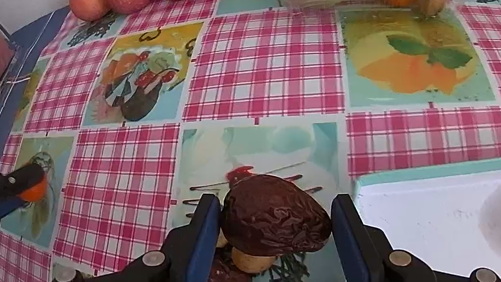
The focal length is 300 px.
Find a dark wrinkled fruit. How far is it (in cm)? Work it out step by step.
Position in the image: (270, 217)
Edges: (276, 177), (276, 255)
Size in the image = 255 - 177 = 78 px
Real size ~ 3.1 cm
Depth = focal length * real size / size in the image = 300 * 3.1 / 78 = 11.9 cm
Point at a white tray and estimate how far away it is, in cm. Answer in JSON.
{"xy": [463, 217], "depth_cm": 15.3}
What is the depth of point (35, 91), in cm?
31.0
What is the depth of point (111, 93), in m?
0.26
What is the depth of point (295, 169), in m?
0.20
